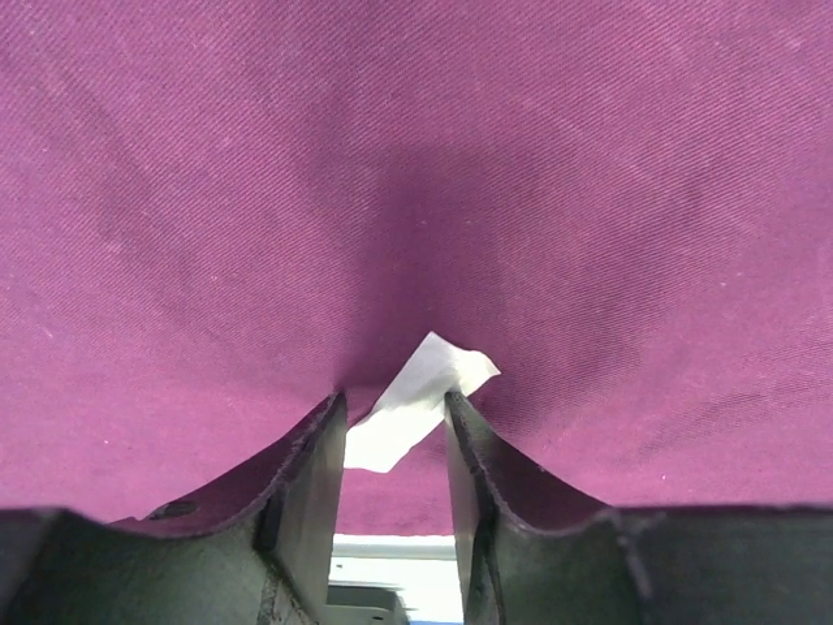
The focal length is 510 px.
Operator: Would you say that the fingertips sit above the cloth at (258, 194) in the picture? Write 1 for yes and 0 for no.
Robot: 0.
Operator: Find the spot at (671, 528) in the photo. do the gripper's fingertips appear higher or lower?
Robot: Higher.
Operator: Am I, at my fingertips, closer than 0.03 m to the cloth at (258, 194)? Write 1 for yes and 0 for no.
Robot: 0
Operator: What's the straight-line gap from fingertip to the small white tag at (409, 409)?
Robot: Approximately 4 mm.
